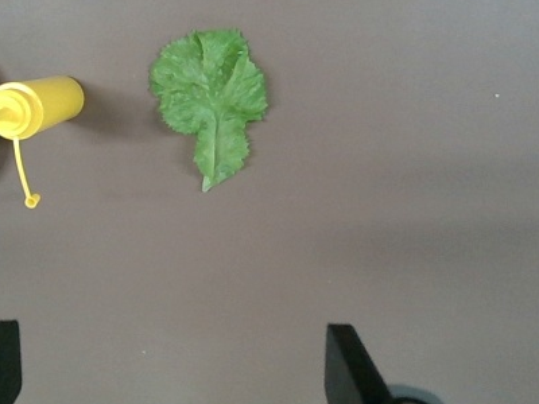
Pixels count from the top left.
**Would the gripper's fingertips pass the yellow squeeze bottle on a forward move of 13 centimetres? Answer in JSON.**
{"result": false}

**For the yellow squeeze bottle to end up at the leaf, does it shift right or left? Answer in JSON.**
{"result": "right"}

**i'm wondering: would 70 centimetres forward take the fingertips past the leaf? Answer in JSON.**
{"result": true}

